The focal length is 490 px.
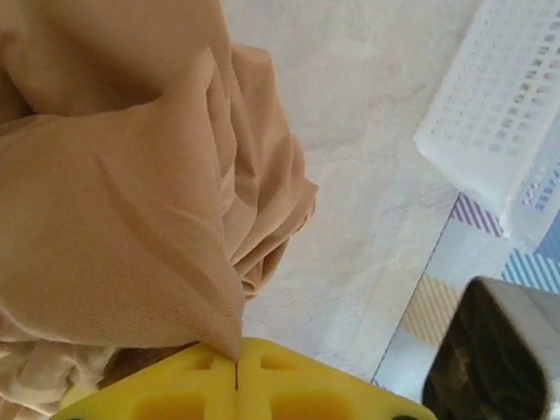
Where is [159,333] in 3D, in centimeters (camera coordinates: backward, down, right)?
(-9.4, 2.4, -2.3)

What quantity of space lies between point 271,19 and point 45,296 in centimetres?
20.2

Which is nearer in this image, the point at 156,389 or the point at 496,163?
the point at 156,389

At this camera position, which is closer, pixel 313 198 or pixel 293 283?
pixel 313 198

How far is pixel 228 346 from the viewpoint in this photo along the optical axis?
0.084 meters

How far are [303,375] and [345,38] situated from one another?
28.1 cm

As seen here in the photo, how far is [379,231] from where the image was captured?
19.53 inches

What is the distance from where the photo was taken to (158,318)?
0.094 metres

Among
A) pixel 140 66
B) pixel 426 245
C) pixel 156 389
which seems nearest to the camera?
pixel 156 389

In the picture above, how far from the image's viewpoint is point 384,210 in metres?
0.486

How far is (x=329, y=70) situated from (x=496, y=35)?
0.196 m

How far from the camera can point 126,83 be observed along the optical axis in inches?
6.46

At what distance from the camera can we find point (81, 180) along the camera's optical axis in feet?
0.364

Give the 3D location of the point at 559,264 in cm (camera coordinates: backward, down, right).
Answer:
(-64.1, 6.6, 34.3)

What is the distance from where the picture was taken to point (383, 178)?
45.3 cm

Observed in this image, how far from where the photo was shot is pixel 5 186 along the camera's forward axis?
116 millimetres

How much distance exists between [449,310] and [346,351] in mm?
205
